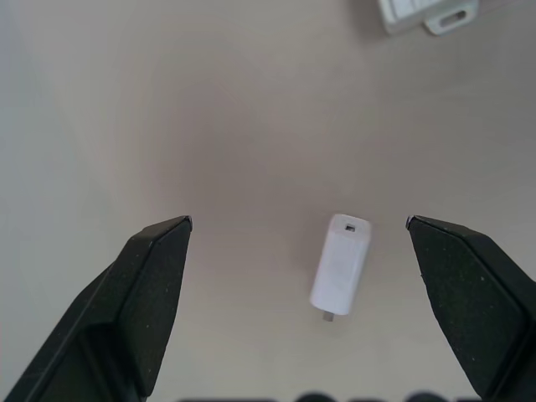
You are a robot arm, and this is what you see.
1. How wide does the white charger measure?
2.2 centimetres.
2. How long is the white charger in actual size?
5.2 centimetres.
